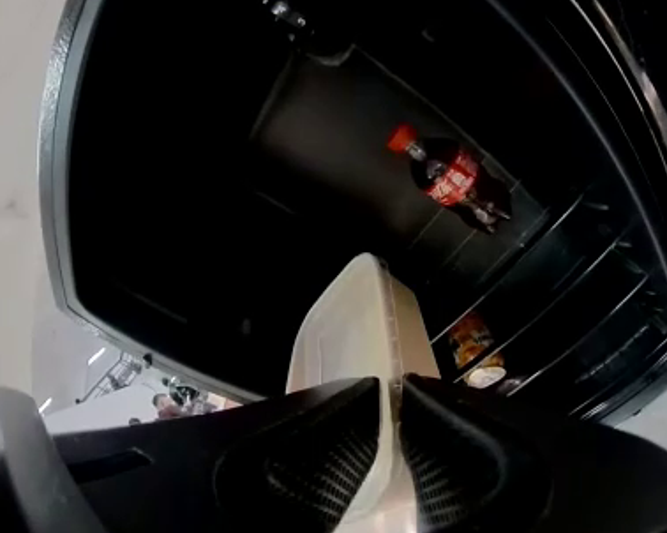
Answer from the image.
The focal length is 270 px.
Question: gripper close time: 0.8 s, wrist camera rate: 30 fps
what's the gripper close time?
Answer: 0.8 s

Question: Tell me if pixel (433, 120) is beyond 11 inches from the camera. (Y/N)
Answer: Y.

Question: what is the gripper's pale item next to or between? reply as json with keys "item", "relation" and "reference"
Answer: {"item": "pale plastic container", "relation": "between", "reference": "black gripper fingers"}

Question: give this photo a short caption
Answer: gripper holding a pale container by a dark fridge

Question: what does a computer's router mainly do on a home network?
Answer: passes data between devices and the internet

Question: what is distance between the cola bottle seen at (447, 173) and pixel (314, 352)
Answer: The distance from the cola bottle seen at (447, 173) to pixel (314, 352) is 8.5 inches.

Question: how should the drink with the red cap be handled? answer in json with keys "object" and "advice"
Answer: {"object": "red-capped drink bottle", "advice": "grip it gently around the body and avoid shaking it"}

